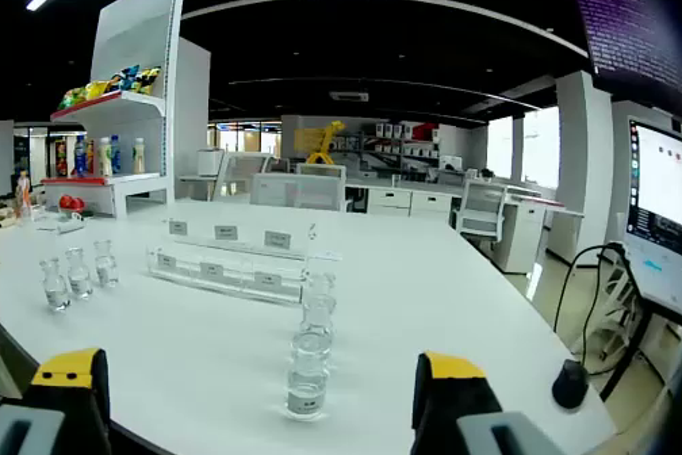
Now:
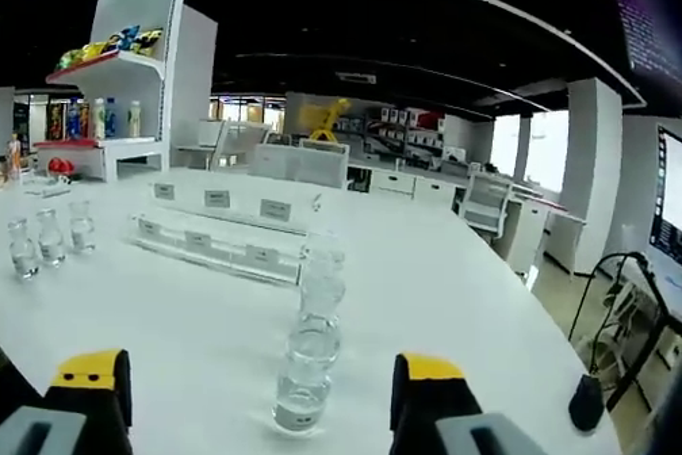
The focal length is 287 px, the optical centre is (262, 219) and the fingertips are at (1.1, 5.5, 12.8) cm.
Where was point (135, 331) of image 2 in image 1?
[160, 349]
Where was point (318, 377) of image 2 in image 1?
[317, 368]
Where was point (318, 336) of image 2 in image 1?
[317, 337]
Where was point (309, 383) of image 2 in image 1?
[310, 374]
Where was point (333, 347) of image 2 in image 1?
[327, 342]
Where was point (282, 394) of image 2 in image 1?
[291, 386]
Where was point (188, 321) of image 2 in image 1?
[209, 338]
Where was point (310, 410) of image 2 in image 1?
[314, 395]
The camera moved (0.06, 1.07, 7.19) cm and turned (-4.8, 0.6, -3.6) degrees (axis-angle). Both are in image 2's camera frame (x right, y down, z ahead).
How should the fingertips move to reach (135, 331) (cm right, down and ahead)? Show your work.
Same point in image 1: (160, 349)
Lens distortion: too large to triangulate
Depth by eye ≈ 29.2 cm
Right of the camera ≈ -14.7 cm
Down from the camera ≈ 13.0 cm
Offset = (right, down, depth) - fingertips = (-14.7, 13.0, 29.2) - (1.1, 5.5, 12.8) = (-15.8, 7.5, 16.4) cm
If I closed now, would that point be between the fingertips? no
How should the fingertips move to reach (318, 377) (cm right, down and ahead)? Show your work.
Same point in image 1: (317, 368)
Lens distortion: too large to triangulate
Depth by eye ≈ 17.6 cm
Right of the camera ≈ 4.0 cm
Down from the camera ≈ 11.0 cm
Offset = (right, down, depth) - fingertips = (4.0, 11.0, 17.6) - (1.1, 5.5, 12.8) = (2.9, 5.5, 4.8) cm
If I closed now, would that point be between the fingertips? no
